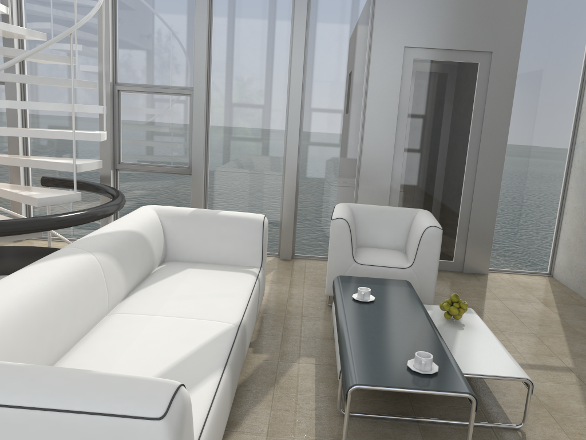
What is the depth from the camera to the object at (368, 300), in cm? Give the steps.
Edges: (352, 296), (375, 298)
Real size parallel to the image plane: about 13.6 cm
Size in pixels = sqrt((375 - 352)^2 + (298 - 296)^2) = 23 px
Focal length: about 510 px
Depth = focal length * real size / size in pixels = 510 * 13.6 / 23 = 301.6 cm
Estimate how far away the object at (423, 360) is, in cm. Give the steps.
Edges: (423, 351), (423, 371)
Real size parallel to the image plane: about 8.7 cm
Size in pixels = 371 - 351 = 20 px
Depth = focal length * real size / size in pixels = 510 * 8.7 / 20 = 221.8 cm
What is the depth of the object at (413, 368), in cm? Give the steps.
Edges: (406, 364), (438, 369)
Real size parallel to the image plane: about 13.8 cm
Size in pixels = sqrt((438 - 406)^2 + (369 - 364)^2) = 32 px
Depth = focal length * real size / size in pixels = 510 * 13.8 / 32 = 219.9 cm
